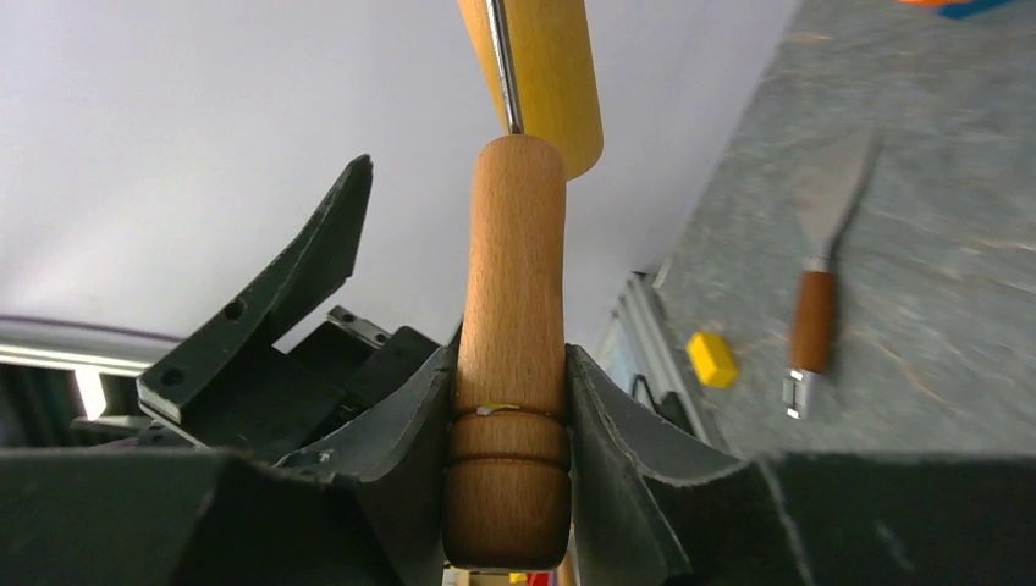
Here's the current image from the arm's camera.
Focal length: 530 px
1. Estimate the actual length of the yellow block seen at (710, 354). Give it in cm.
5.7
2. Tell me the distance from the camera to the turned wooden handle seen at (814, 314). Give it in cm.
39.0
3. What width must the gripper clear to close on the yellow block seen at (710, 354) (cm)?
3.7
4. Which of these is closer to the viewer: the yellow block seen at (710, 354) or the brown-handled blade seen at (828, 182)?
brown-handled blade
